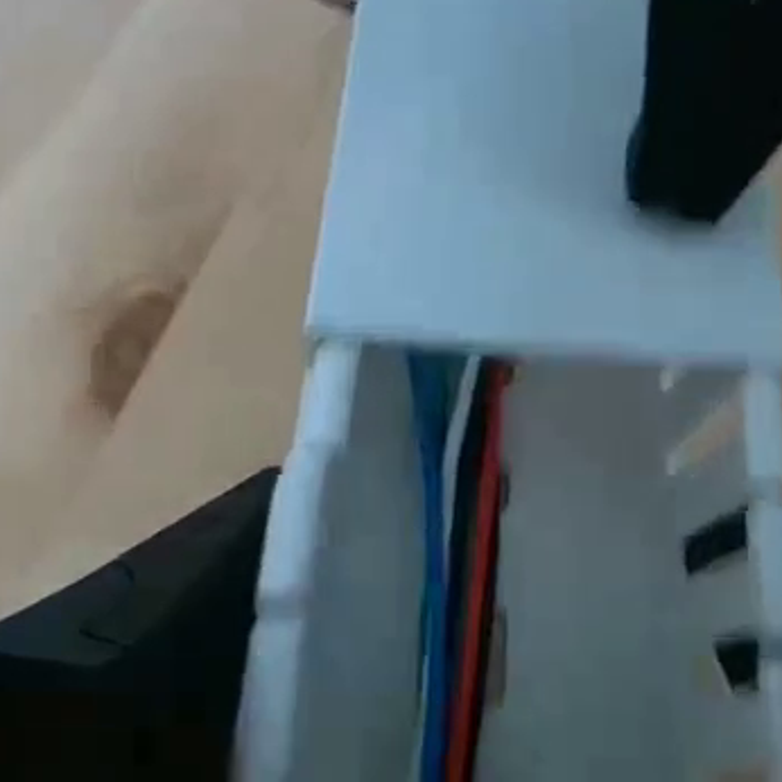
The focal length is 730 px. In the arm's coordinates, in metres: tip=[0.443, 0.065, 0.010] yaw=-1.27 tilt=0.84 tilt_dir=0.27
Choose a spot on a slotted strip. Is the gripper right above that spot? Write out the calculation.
Slotted strip: pixel (595, 568)
Going straight down, the gripper lands at: (493, 517)
Gap right in the picture ≈ 0.015 m
Gap up in the picture ≈ -0.007 m
Picture right, in the arm's axes = (cos(yaw), sin(yaw)) = (cos(-1.27), sin(-1.27)) = (0.296, -0.955)
Picture up, in the arm's axes = (-sin(yaw), cos(yaw)) = (0.955, 0.296)
Move = gap right * picture right + gap up * picture up = 0.015 * (0.296, -0.955) + (-0.007) * (0.955, 0.296) = (-0.002, -0.016) m
Goal = tip + move = (0.443, 0.065) + (-0.002, -0.016) = (0.441, 0.049) m
Distance to move = sqrt((-0.002)^2 + (-0.016)^2) = 0.016 m
Lined up (within 0.02 m)? 0.016 < 0.02, so yes
